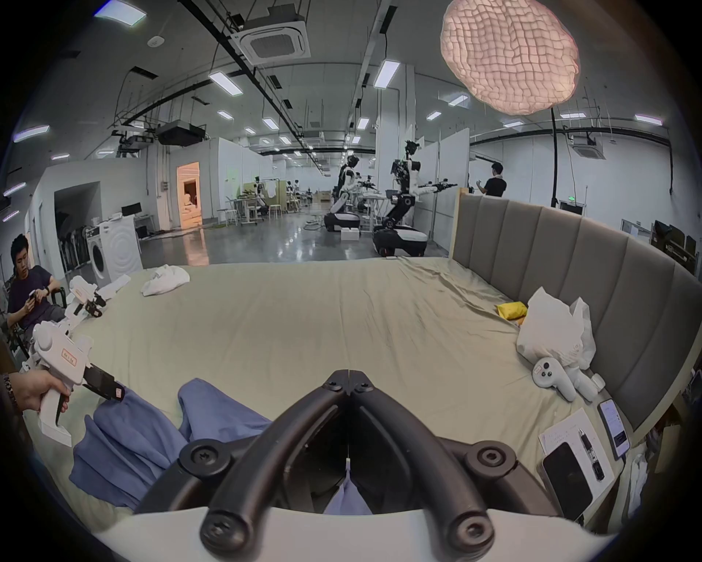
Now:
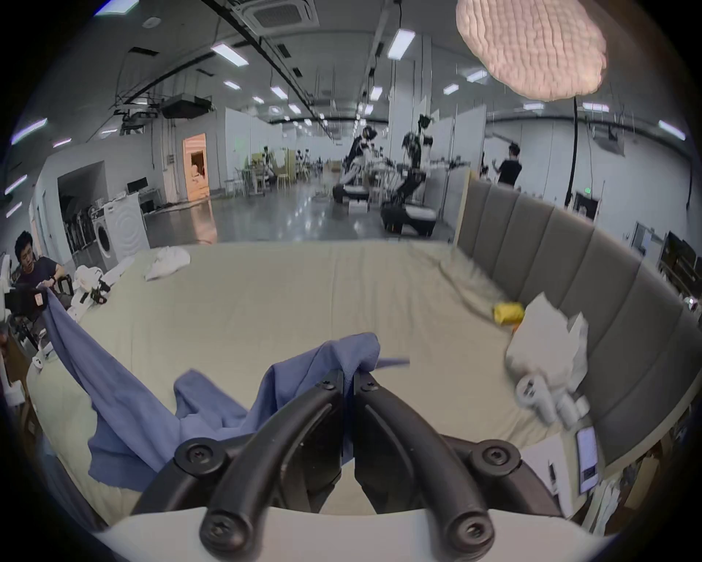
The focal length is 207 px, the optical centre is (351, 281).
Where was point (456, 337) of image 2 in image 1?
[467, 334]
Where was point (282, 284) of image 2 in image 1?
[288, 298]
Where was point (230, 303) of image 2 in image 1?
[236, 315]
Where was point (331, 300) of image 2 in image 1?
[340, 310]
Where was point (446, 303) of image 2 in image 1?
[452, 307]
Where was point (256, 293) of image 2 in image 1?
[262, 306]
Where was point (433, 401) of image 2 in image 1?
[458, 392]
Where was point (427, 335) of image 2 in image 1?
[440, 335]
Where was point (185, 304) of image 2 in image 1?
[187, 317]
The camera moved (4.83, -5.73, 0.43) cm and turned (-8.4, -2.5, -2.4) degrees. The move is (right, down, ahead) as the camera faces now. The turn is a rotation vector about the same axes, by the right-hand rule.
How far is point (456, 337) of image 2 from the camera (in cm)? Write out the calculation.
Match in image 1: (467, 334)
Lens distortion: too large to triangulate
Depth ~ 45.9 cm
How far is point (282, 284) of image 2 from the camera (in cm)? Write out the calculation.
Match in image 1: (288, 298)
Lens distortion: small
With the camera's turn undone = (288, 298) rotated by (8.4, 2.5, 2.4) degrees = (298, 265)
Shift in y = 265 - 284 = -19 px
Pixels from centre = 265 - 281 = -16 px
Depth = (focal length * move down - pixels from centre * move ahead) / shift = (207 * (-5.73) - (-16) * 0.43) / (-19) = (-1186.11 - (-6.88)) / (-19) = -1179.23 / (-19) = 62.1 cm
